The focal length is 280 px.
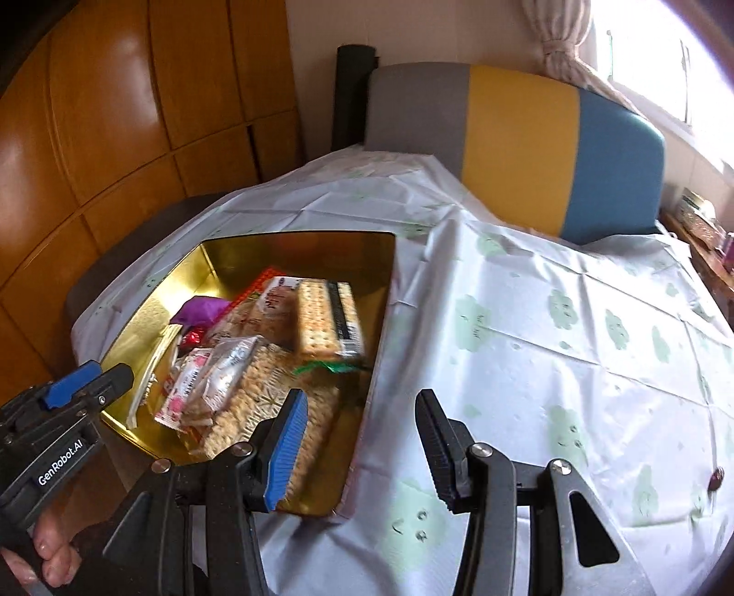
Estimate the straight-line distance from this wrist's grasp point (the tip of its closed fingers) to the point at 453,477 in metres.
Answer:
0.066

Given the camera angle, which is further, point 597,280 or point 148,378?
point 597,280

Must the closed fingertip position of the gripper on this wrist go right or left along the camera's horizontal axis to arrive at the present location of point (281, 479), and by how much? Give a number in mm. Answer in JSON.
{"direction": "left", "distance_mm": 26}

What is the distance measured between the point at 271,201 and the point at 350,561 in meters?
0.581

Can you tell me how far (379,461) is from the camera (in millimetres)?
170

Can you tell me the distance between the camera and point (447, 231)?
0.340 metres

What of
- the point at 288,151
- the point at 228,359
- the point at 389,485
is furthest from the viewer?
the point at 288,151

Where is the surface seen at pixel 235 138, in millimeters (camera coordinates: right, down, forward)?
(-497, -729, 876)

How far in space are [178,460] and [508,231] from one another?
48.7 cm

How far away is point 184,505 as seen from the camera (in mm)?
58

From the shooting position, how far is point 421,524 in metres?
0.136

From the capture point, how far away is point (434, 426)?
0.091 metres

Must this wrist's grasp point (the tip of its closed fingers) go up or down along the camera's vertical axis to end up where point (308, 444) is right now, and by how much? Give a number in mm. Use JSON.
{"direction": "down", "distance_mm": 42}

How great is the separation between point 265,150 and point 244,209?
2.528 ft

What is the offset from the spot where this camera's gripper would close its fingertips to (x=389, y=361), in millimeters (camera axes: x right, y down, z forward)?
(23, -3, 102)

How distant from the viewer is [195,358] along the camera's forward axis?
20.7 cm

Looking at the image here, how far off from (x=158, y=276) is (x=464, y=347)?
45.3 cm

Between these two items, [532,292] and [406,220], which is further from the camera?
[406,220]

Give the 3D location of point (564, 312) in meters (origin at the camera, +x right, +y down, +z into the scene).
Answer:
(0.229, -0.009, 0.257)

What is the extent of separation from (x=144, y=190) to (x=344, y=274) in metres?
0.829

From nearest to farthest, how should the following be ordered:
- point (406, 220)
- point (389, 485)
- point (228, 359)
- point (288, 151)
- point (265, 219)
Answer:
point (389, 485) → point (228, 359) → point (406, 220) → point (265, 219) → point (288, 151)

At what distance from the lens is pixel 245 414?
16.2 centimetres

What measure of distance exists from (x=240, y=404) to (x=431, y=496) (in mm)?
136

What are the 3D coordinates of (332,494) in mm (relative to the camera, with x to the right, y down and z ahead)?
(-17, 111, 154)

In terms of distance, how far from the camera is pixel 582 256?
329mm

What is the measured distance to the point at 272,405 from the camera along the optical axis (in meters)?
0.168
